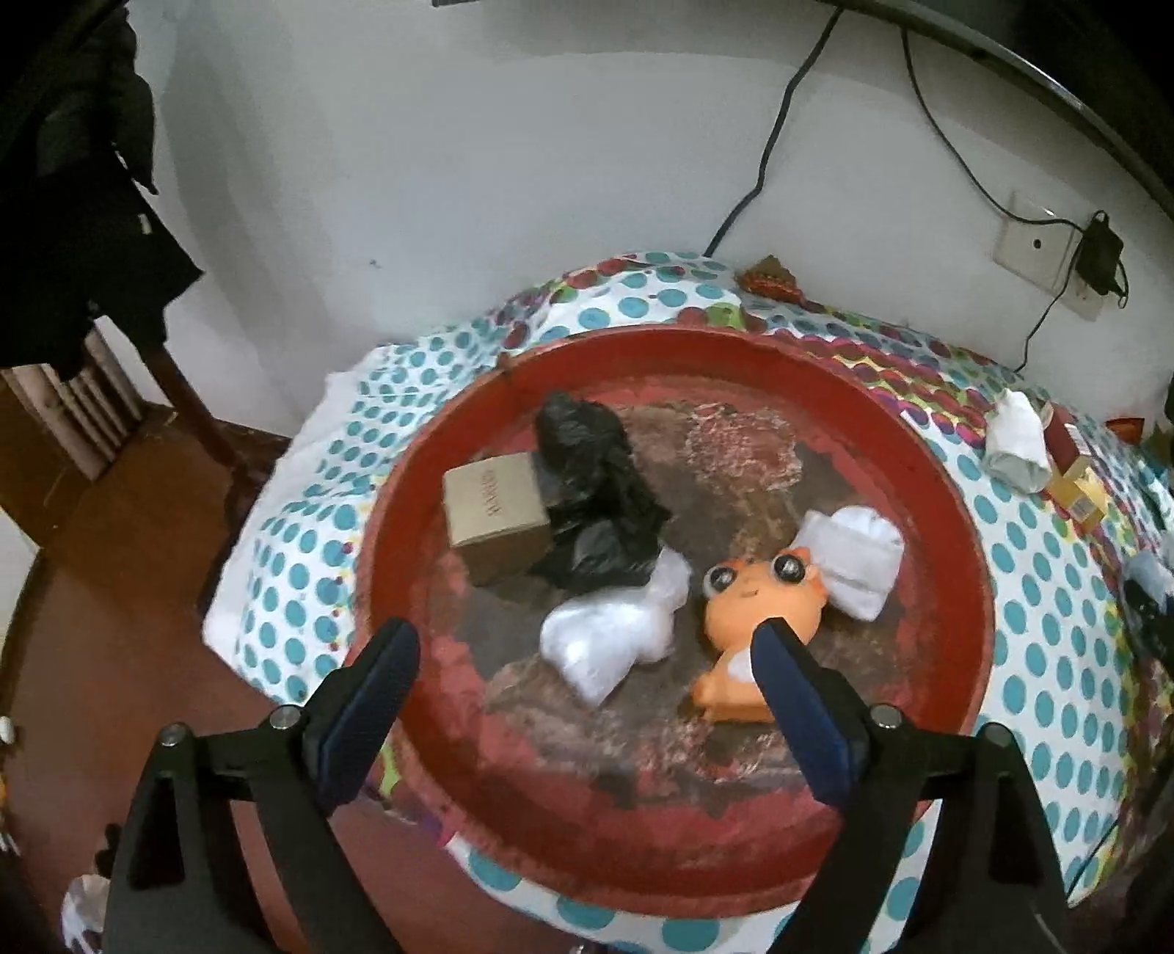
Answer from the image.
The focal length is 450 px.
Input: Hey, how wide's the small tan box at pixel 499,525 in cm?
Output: 4.4
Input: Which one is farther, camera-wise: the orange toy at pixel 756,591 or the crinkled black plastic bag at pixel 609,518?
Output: crinkled black plastic bag
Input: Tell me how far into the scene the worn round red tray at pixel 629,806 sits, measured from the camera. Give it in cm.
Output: 15.9
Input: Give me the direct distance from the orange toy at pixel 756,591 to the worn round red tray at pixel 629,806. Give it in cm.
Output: 10.6
